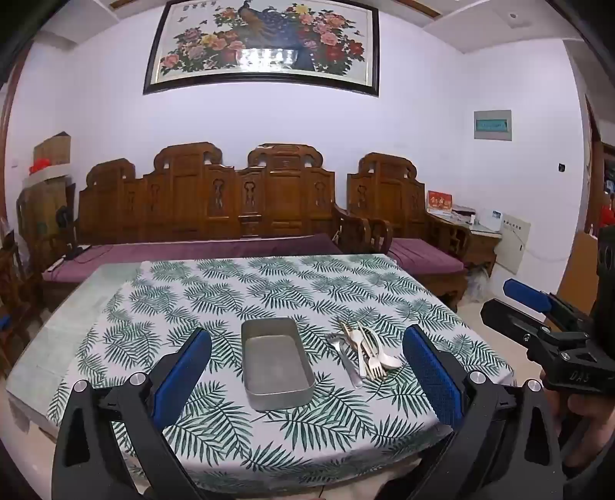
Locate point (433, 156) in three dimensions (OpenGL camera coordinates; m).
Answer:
(1.115, 0.922, -1.719)

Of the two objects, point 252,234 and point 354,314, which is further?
point 252,234

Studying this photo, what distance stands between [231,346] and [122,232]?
1.533 meters

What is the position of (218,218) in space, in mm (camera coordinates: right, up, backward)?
(-595, 289, -1501)

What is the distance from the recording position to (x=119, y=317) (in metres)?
0.516

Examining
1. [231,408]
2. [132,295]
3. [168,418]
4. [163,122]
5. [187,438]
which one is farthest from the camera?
[163,122]

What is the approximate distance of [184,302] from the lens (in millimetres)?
632

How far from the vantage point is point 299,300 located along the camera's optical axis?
2.278 feet

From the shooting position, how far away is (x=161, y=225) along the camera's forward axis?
1.419m

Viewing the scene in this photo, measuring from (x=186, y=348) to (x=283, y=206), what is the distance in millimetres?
1548

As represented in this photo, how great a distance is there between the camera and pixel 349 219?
1295mm

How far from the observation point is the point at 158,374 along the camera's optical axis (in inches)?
2.94

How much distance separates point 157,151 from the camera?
1.328 metres

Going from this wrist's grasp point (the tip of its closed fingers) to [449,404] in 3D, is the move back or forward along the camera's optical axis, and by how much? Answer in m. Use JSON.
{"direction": "back", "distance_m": 0.063}

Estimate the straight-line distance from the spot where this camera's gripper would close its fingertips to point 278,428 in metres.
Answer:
0.311

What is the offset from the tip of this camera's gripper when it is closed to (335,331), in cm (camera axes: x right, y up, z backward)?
(7.2, -14.0, -44.0)

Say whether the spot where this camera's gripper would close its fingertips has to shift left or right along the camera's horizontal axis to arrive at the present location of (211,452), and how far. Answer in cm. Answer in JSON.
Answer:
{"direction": "left", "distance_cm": 14.9}

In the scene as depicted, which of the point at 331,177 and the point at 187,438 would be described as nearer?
the point at 187,438

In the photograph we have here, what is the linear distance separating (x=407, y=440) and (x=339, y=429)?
0.132 metres

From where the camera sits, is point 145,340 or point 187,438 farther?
point 145,340

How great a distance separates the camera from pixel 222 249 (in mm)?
1345

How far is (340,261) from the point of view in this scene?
991 millimetres

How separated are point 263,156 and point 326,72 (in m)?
0.822

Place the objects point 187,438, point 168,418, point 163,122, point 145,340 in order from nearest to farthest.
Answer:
point 168,418 → point 187,438 → point 145,340 → point 163,122

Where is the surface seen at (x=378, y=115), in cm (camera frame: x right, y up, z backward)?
(55.2, 113.4, -153.2)

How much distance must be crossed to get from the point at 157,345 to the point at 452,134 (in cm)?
251.7

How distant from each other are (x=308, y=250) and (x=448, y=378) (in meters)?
1.331
